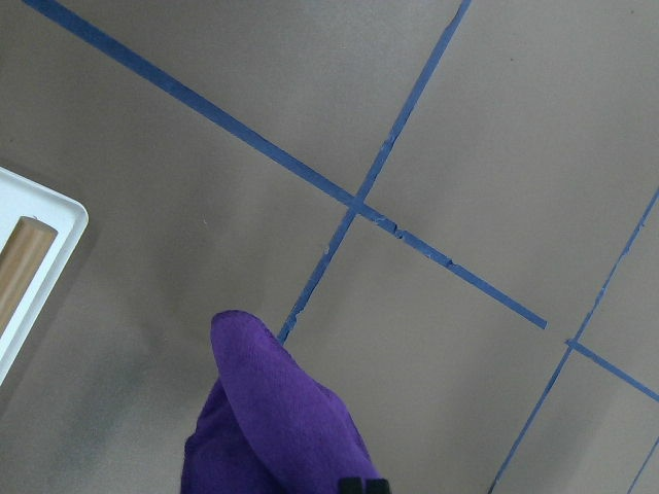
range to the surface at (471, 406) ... 551 millimeters
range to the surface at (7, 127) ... 271 millimeters
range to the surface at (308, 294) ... 402 millimeters
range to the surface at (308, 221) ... 382 millimeters
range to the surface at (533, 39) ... 444 millimeters
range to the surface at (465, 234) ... 471 millimeters
